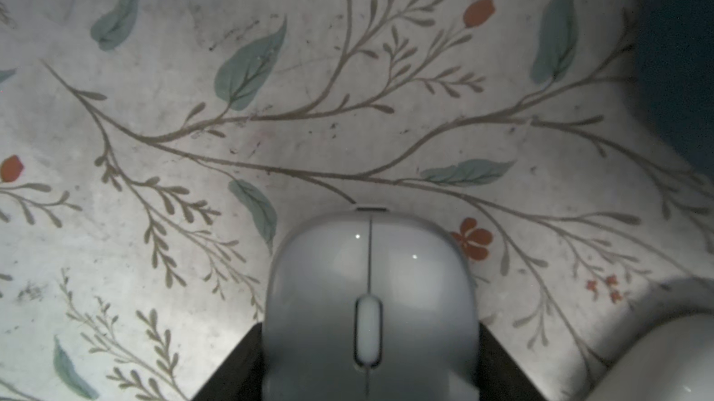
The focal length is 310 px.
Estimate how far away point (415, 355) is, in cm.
7.3
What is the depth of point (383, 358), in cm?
7.3
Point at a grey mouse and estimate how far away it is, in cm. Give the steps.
Pixel: (371, 322)
Edges: (263, 326), (478, 326)
Size in pixels = 478 - 263 = 215 px
Actual size ~ 5.3 cm
Distance = focal length * actual size / size in pixels = 310 * 5.3 / 215 = 7.6 cm
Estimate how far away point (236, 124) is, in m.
0.101
